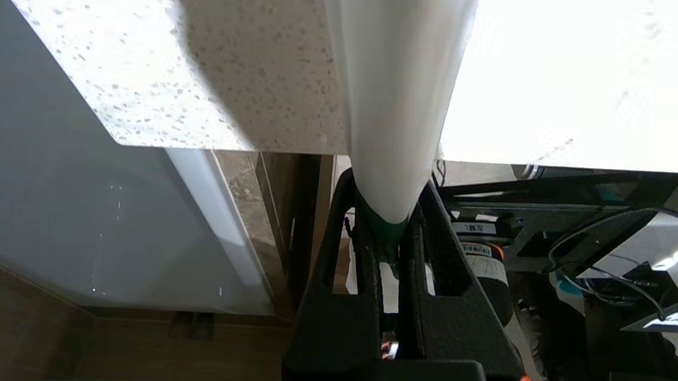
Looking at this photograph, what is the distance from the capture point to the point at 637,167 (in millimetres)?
249

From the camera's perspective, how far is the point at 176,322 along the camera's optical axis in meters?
1.189

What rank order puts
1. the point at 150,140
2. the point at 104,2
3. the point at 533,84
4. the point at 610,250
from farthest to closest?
the point at 610,250 > the point at 150,140 > the point at 533,84 > the point at 104,2

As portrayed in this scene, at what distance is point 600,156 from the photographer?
0.241m

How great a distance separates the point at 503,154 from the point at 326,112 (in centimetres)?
11.7

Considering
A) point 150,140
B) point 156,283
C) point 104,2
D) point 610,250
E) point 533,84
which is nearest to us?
point 104,2

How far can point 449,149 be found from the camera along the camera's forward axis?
0.243 m

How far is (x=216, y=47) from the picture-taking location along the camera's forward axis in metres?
0.188

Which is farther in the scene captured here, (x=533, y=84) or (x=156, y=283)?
(x=156, y=283)

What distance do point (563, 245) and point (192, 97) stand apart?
1.245 feet

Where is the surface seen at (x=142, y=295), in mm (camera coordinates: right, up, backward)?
(-512, -275, -1008)

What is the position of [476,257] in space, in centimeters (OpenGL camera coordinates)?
(12.7, -6.2, -35.0)

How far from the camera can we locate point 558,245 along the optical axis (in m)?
0.393

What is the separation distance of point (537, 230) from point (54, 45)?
39.8 centimetres

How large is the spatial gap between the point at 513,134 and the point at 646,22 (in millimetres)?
81

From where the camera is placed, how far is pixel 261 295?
0.943 m

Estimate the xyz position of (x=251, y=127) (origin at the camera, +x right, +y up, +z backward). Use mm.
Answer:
(-52, 38, -234)

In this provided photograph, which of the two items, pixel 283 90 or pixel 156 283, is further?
pixel 156 283

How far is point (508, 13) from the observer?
0.166 m

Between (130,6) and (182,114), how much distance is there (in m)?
0.066

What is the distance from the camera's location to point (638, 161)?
0.800ft

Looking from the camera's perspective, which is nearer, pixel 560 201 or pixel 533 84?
pixel 533 84

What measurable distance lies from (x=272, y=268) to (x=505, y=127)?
645mm
